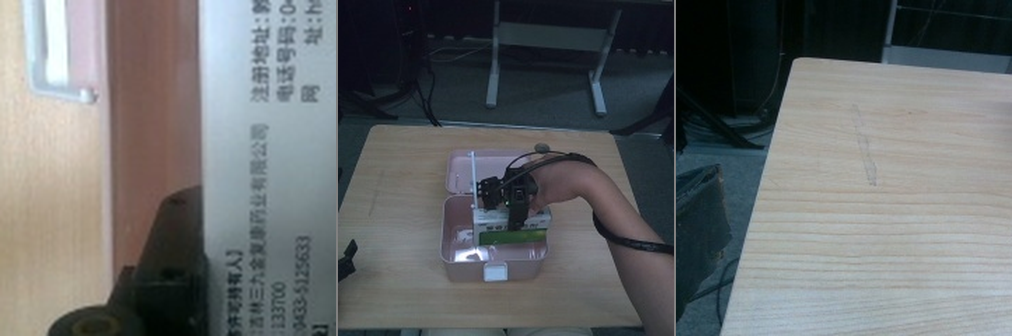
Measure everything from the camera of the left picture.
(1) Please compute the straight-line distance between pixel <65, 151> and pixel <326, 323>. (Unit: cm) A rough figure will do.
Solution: ~24 cm.
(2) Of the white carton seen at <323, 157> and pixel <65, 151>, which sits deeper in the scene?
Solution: Pixel <65, 151>.
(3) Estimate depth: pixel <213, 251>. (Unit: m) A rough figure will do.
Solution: ~0.08 m.
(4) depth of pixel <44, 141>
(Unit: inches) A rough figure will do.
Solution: ~12 in.
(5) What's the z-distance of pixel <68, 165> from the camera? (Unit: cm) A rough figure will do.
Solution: ~31 cm.
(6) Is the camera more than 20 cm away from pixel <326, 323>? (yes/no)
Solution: No.
